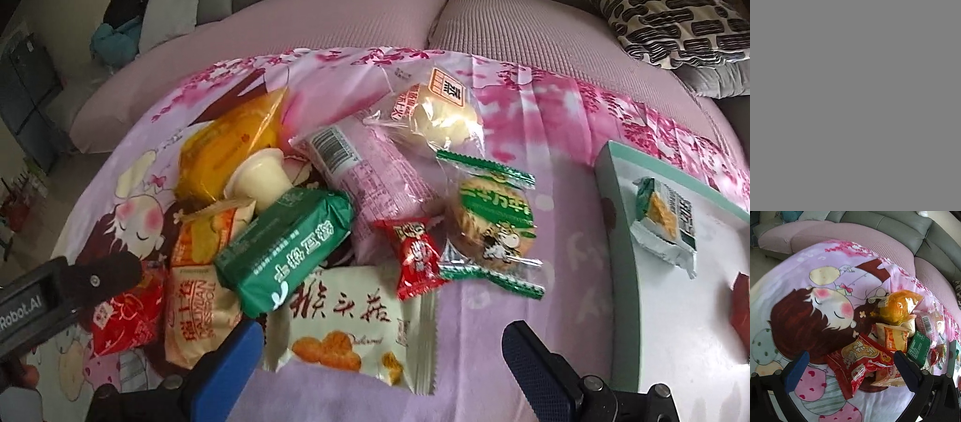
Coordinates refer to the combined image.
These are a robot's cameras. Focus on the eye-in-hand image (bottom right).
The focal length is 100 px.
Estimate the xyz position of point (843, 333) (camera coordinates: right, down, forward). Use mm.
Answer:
(-19, 26, 155)

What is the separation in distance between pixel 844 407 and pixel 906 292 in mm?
221

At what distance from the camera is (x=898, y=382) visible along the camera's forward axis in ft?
0.398

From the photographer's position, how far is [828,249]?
0.247m

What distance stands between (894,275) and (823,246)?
24.2 cm

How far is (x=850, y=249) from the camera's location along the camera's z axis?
11.05 inches

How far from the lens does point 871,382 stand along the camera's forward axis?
5.12 inches

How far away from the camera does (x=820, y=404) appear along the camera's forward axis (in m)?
0.095

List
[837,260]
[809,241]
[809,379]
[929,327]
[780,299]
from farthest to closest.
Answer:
1. [809,241]
2. [837,260]
3. [929,327]
4. [780,299]
5. [809,379]

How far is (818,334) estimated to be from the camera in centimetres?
14.1

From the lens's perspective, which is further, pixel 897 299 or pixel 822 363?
pixel 897 299

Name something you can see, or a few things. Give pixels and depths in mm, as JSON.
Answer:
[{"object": "red packet", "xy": [861, 361], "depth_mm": 99}, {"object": "yellow packet", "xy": [895, 339], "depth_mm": 144}, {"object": "green packet", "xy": [918, 348], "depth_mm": 141}, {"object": "orange bag", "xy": [898, 305], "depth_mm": 153}, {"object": "pink cartoon blanket", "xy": [789, 301], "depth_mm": 146}]

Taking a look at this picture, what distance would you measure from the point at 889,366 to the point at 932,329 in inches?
5.72

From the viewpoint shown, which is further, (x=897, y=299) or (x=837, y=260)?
(x=837, y=260)

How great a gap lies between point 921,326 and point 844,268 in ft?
0.710

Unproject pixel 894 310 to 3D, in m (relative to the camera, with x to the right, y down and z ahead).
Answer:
(0.063, -0.010, 0.153)

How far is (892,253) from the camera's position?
39.1 cm

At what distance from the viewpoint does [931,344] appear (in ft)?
0.537
